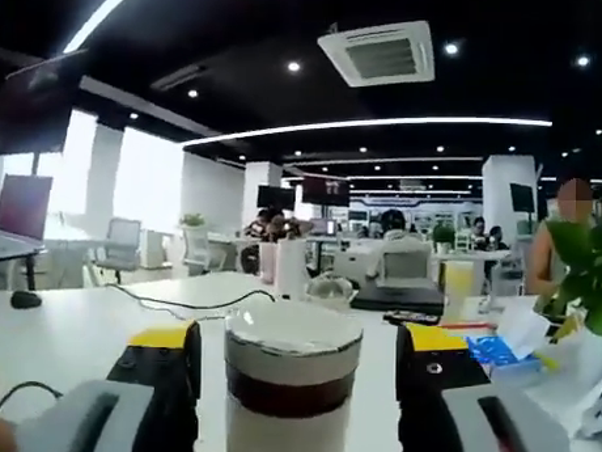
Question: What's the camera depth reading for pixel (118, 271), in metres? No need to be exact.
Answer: 2.6

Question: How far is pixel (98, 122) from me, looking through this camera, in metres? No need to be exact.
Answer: 3.7

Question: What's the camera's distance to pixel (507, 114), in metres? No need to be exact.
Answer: 3.1

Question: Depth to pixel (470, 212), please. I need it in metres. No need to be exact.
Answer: 5.0

